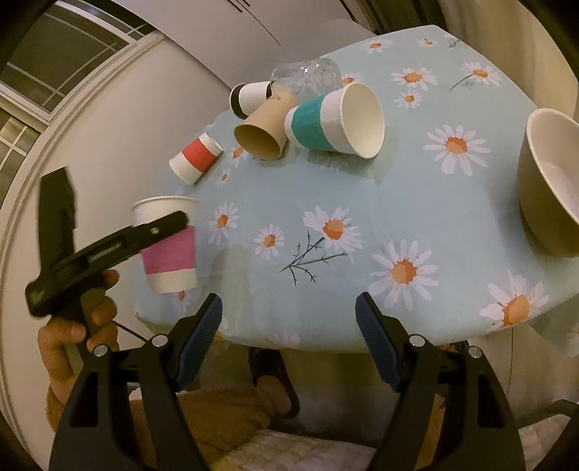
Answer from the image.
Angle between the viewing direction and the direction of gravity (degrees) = 41°
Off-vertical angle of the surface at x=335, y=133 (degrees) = 20°
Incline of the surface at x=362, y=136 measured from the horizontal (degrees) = 80°
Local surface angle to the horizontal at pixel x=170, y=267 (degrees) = 68°
